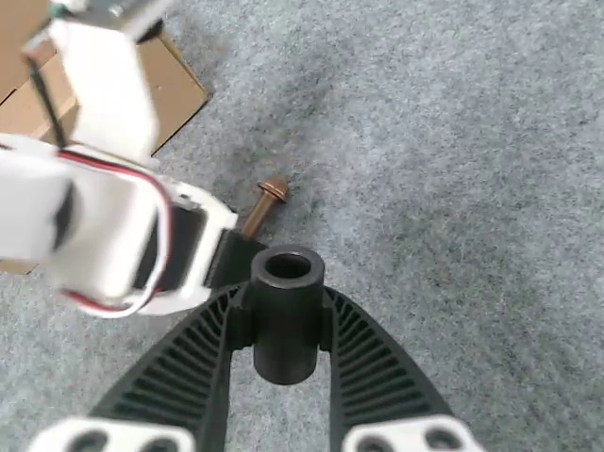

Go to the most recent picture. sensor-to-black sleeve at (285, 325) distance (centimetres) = 12
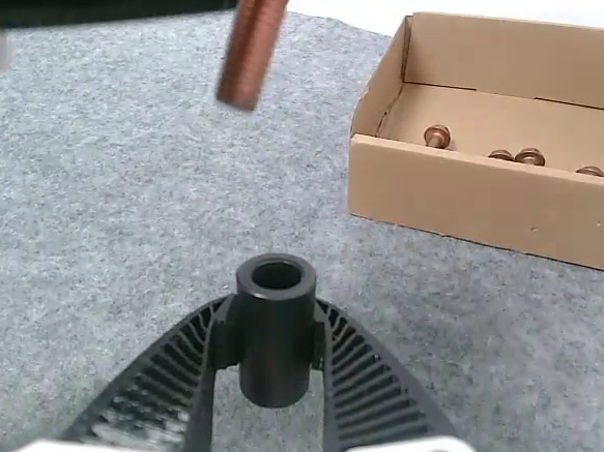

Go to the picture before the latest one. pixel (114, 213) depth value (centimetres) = 14
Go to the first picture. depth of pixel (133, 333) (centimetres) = 26
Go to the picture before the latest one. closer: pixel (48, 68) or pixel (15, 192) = pixel (15, 192)
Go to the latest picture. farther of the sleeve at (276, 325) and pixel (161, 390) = sleeve at (276, 325)
